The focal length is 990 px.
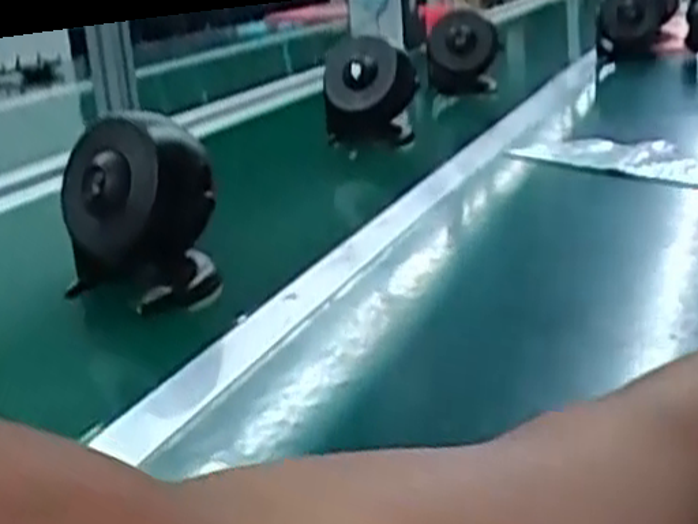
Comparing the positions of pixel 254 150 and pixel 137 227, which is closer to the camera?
pixel 137 227

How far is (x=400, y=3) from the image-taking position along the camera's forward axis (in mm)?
1900

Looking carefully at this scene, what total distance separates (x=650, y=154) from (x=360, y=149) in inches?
14.98

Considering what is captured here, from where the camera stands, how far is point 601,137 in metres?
1.128

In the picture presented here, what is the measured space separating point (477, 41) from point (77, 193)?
35.38 inches

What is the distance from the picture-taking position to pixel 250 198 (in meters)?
1.381

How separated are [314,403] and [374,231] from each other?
1.254 ft

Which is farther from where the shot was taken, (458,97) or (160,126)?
(458,97)

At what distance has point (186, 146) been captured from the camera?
0.714 metres

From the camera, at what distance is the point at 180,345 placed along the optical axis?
75.2 cm

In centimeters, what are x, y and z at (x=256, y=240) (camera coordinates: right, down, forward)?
(-12.8, -2.9, 138.3)

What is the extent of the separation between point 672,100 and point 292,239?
0.663 m

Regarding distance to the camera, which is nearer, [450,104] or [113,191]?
[113,191]

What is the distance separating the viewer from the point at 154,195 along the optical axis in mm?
725

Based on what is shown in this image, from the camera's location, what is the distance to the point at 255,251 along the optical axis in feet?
4.526

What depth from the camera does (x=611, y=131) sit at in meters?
1.126

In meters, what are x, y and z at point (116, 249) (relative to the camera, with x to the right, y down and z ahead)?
(-0.173, -0.010, 0.744)

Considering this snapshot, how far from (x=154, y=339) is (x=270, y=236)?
0.605m

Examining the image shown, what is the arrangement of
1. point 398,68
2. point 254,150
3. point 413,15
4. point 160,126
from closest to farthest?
point 160,126 → point 398,68 → point 254,150 → point 413,15

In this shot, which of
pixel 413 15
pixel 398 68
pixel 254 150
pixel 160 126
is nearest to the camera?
pixel 160 126

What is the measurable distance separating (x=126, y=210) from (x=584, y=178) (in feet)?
1.753

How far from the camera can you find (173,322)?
2.462 ft

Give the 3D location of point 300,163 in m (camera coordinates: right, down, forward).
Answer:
(-0.064, -0.130, 1.308)
